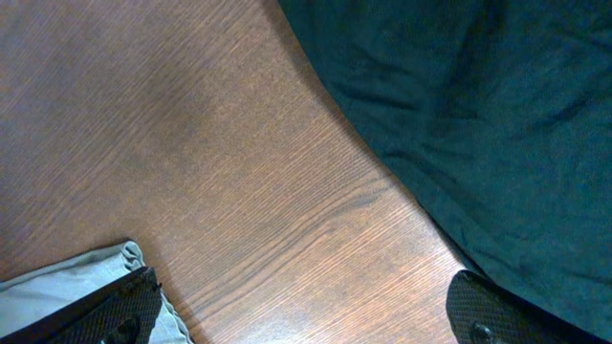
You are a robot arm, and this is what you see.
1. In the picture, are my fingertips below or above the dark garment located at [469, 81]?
below
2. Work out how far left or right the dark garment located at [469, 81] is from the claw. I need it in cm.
12.6 centimeters right
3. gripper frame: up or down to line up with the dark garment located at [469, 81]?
up
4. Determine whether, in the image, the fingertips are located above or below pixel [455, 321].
above
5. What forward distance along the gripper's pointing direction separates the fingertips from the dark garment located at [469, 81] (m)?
roughly 0.172 meters
